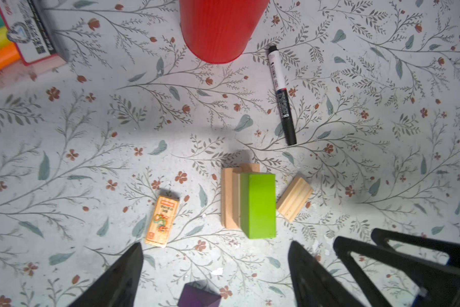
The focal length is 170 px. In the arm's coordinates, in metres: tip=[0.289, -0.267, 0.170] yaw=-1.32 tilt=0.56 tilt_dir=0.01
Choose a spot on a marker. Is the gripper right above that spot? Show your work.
Marker: at (274, 54)
Going straight down, the gripper lands at: (196, 200)
Error right in the image ~ 0.114 m
Error up in the image ~ 0.204 m
Image right, in the arm's axes = (cos(yaw), sin(yaw)) = (cos(-1.32), sin(-1.32)) = (0.248, -0.969)
Image up, in the arm's axes = (-sin(yaw), cos(yaw)) = (0.969, 0.248)
Move = error right * image right + error up * image up = 0.114 * (0.248, -0.969) + 0.204 * (0.969, 0.248) = (0.226, -0.060) m
Target = tip + move = (0.289, -0.267) + (0.226, -0.060) = (0.515, -0.327) m
Distance to move = sqrt(0.226**2 + (-0.060)**2) = 0.234 m
Lined up (within 0.02 m)? 0.234 >= 0.02, so no
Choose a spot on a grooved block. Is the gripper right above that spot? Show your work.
Grooved block: at (296, 195)
Going straight down, the gripper lands at: (196, 200)
Error right in the image ~ 0.147 m
Error up in the image ~ 0.005 m
Image right, in the arm's axes = (cos(yaw), sin(yaw)) = (cos(-1.32), sin(-1.32)) = (0.248, -0.969)
Image up, in the arm's axes = (-sin(yaw), cos(yaw)) = (0.969, 0.248)
Move = error right * image right + error up * image up = 0.147 * (0.248, -0.969) + 0.005 * (0.969, 0.248) = (0.041, -0.141) m
Target = tip + move = (0.289, -0.267) + (0.041, -0.141) = (0.330, -0.408) m
Distance to move = sqrt(0.041**2 + (-0.141)**2) = 0.147 m
Lined up (within 0.02 m)? 0.147 >= 0.02, so no
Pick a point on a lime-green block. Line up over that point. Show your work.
Lime-green block: at (258, 196)
Going straight down, the gripper lands at: (196, 200)
Error right in the image ~ 0.057 m
Error up in the image ~ 0.017 m
Image right, in the arm's axes = (cos(yaw), sin(yaw)) = (cos(-1.32), sin(-1.32)) = (0.248, -0.969)
Image up, in the arm's axes = (-sin(yaw), cos(yaw)) = (0.969, 0.248)
Move = error right * image right + error up * image up = 0.057 * (0.248, -0.969) + 0.017 * (0.969, 0.248) = (0.031, -0.051) m
Target = tip + move = (0.289, -0.267) + (0.031, -0.051) = (0.320, -0.318) m
Distance to move = sqrt(0.031**2 + (-0.051)**2) = 0.060 m
Lined up already (within 0.02 m)? 0.060 >= 0.02, so no
